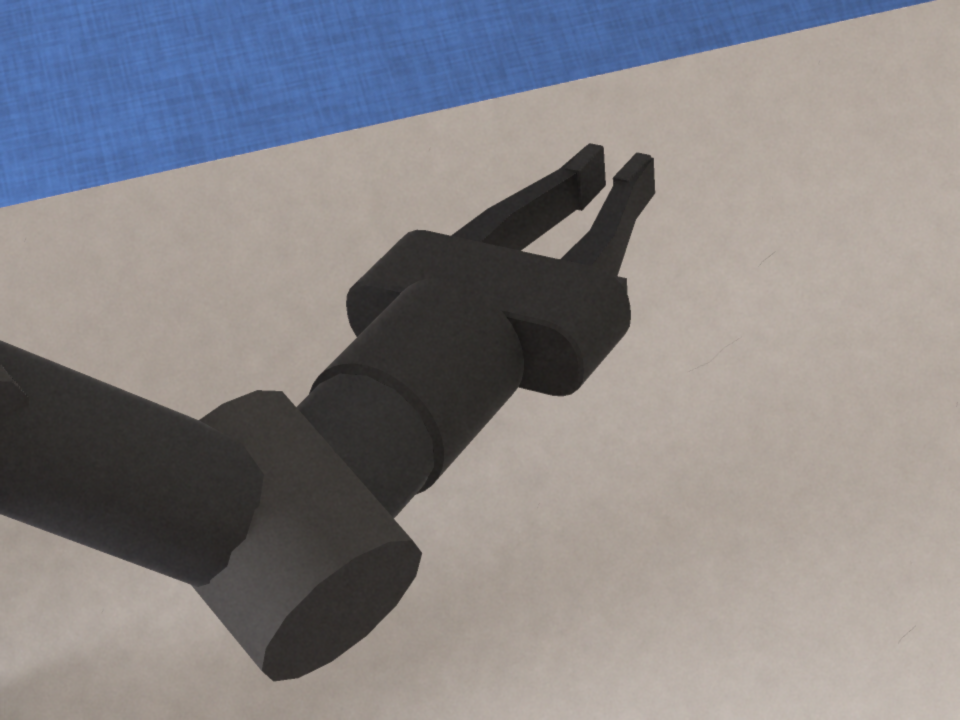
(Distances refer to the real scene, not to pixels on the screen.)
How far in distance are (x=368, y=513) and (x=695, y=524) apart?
0.35 metres

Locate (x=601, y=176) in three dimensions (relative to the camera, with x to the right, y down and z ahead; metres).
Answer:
(0.056, -0.085, 1.191)

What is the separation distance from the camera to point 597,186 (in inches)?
46.84

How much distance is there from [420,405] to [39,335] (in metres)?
0.38

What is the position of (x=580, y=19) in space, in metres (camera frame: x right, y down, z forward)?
(0.095, -0.322, 2.438)

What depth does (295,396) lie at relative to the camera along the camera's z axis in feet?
4.28

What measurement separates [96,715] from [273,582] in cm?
31.9

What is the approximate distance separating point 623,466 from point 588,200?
6.39 inches

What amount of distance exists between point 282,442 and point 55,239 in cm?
42.9

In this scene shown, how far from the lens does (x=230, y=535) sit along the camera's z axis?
0.94 m

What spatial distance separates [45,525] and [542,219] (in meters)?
0.32

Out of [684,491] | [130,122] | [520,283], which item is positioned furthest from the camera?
[130,122]

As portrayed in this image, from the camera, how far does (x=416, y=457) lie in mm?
1004

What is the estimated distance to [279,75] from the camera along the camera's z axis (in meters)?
2.41

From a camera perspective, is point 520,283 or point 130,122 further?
point 130,122

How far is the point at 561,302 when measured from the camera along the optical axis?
3.490 feet

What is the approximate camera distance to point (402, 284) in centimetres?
108.5

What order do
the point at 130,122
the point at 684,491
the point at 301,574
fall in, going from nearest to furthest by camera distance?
the point at 301,574, the point at 684,491, the point at 130,122

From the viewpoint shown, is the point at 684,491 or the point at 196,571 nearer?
the point at 196,571

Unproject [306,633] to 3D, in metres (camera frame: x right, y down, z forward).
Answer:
(-0.064, 0.101, 0.954)

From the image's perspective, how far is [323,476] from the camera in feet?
3.13

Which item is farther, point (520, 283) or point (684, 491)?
point (684, 491)

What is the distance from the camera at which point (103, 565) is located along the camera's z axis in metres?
1.26
